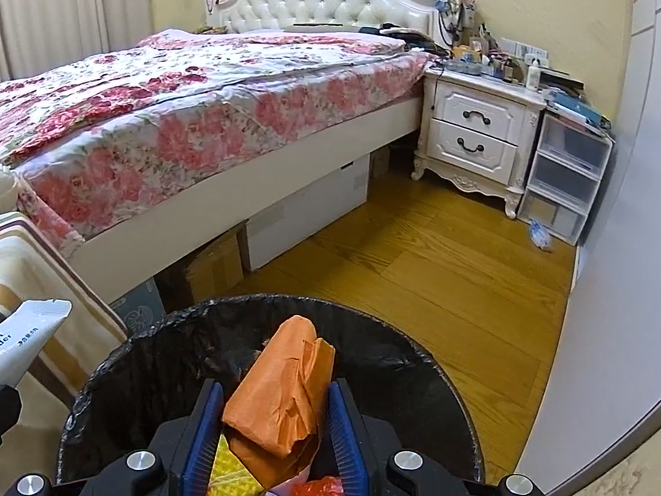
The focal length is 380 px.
Operator: Ranking the crumpled orange paper packet and the open bin by distance from the camera, which comes out farther? Reply in plain English.
Robot: Of the crumpled orange paper packet and the open bin, the one sitting further away is the open bin.
Operator: Could you tell me the width of the crumpled orange paper packet, in cm? Reply in plain English.
Robot: The crumpled orange paper packet is roughly 2.9 centimeters across.
Operator: Give the 3D distance separating the crumpled orange paper packet at (284, 393) and the open bin at (130, 367). (in cm) Reply in plain English.
Robot: A straight line from the crumpled orange paper packet to the open bin would be 19.0 centimeters long.
